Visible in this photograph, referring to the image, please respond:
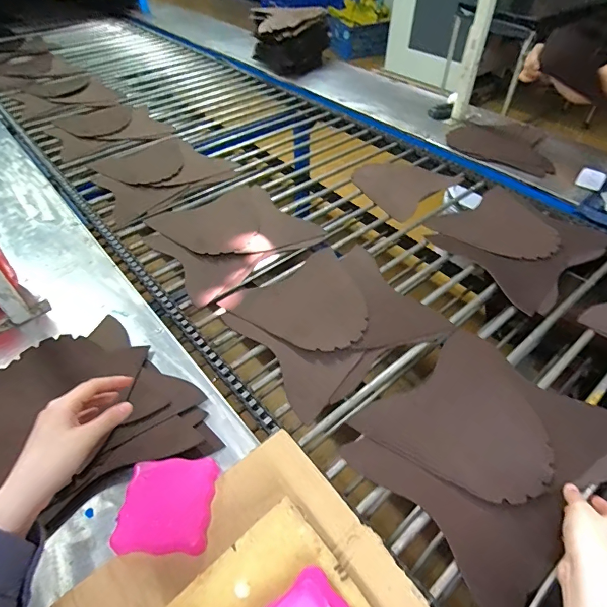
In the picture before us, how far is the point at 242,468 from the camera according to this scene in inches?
20.54

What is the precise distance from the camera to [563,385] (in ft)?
2.03

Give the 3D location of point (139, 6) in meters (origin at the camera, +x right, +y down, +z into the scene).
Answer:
(-0.769, -1.393, 1.895)

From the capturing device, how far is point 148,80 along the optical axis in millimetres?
1408

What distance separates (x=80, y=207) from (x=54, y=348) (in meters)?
0.45

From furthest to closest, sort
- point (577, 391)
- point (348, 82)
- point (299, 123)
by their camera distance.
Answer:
point (348, 82) → point (299, 123) → point (577, 391)

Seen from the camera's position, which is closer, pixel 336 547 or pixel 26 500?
pixel 26 500

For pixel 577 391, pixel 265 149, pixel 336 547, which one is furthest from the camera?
pixel 265 149

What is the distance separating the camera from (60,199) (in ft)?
3.07

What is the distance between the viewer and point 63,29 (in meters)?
1.70

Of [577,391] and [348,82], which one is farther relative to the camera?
[348,82]

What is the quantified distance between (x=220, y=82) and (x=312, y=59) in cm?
35.1

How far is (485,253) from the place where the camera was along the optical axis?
2.746ft

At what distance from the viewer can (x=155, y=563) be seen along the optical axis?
44.4cm

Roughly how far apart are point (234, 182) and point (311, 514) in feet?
2.51

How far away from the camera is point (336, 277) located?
777 millimetres

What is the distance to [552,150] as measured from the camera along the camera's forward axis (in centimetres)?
106.5

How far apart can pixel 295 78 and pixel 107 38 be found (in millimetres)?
921

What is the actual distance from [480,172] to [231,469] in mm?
930

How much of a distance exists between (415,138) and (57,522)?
3.826ft

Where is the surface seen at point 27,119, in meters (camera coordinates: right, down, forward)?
(-0.839, -0.559, 1.230)

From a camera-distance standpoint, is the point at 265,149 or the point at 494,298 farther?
the point at 265,149

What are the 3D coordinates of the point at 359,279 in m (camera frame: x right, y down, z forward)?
(0.107, -0.047, 0.777)
